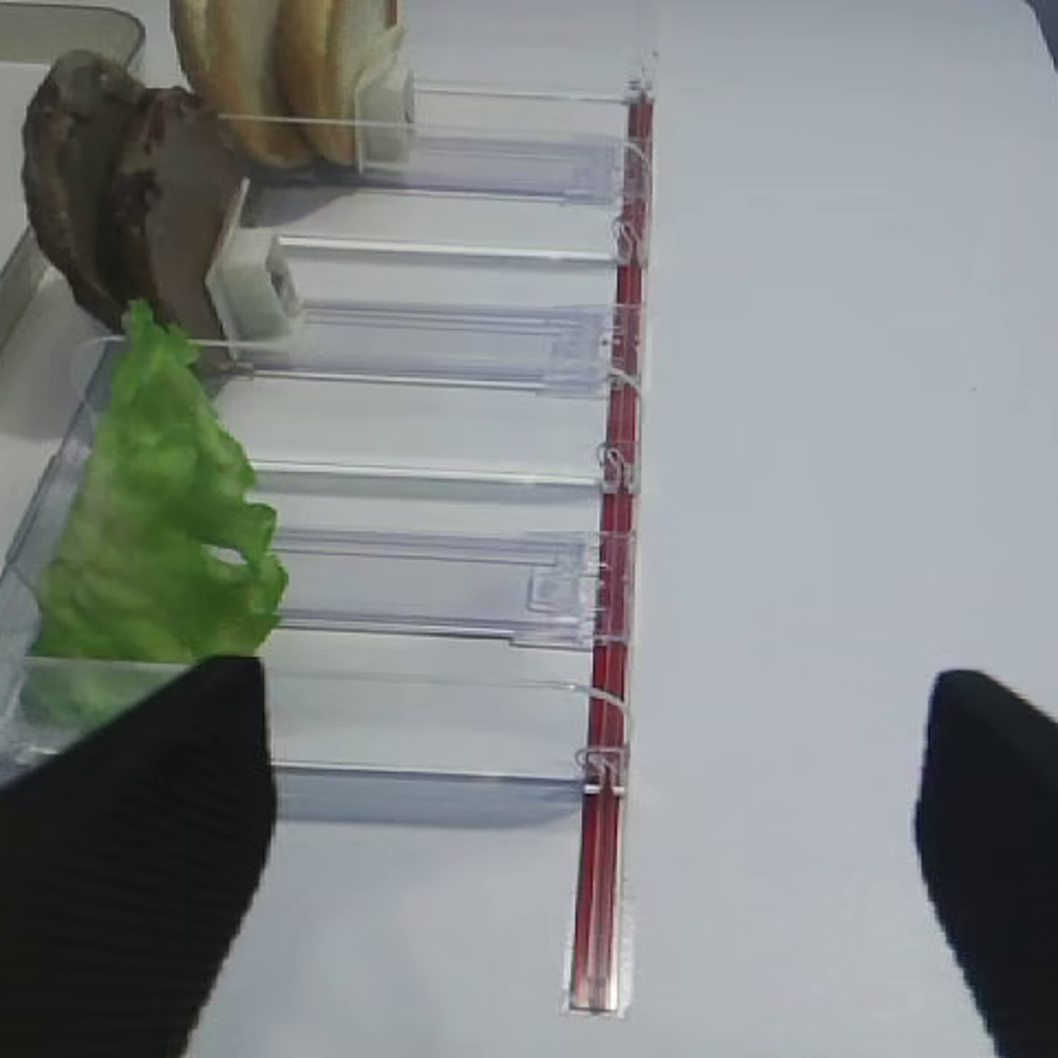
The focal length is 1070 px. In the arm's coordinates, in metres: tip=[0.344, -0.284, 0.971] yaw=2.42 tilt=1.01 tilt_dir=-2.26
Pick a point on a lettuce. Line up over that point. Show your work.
Lettuce: pixel (155, 532)
Spot straight below the gripper: (637, 1024)
Error right in the picture: about -0.120 m
Error up in the picture: about 0.103 m
Picture right, in the arm's axes = (cos(yaw), sin(yaw)) = (cos(2.42), sin(2.42)) = (-0.751, 0.661)
Picture up, in the arm's axes = (-sin(yaw), cos(yaw)) = (-0.661, -0.751)
Move = error right * picture right + error up * picture up = -0.120 * (-0.751, 0.661) + 0.103 * (-0.661, -0.751) = (0.022, -0.157) m
Goal = tip + move = (0.344, -0.284) + (0.022, -0.157) = (0.366, -0.441) m
Length of the move = sqrt(0.022^2 + (-0.157)^2) = 0.159 m
Lined up already (within 0.02 m)? 0.159 >= 0.02, so no
